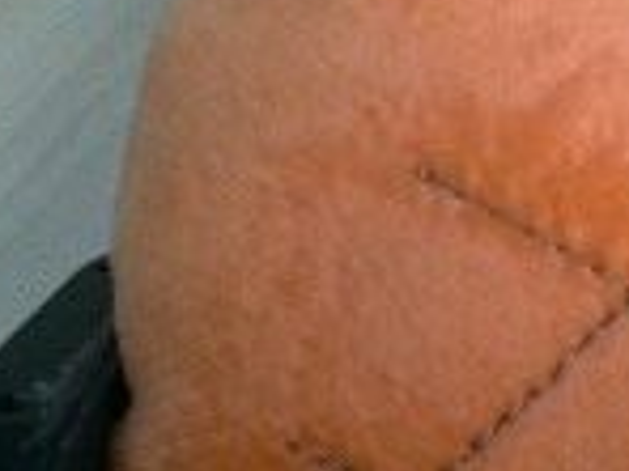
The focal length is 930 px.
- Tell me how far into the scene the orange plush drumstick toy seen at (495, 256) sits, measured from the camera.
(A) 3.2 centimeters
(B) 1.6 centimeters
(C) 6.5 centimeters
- C
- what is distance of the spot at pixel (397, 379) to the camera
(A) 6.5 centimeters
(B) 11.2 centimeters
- A
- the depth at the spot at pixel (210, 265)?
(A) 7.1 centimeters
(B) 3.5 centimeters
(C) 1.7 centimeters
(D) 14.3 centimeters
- A
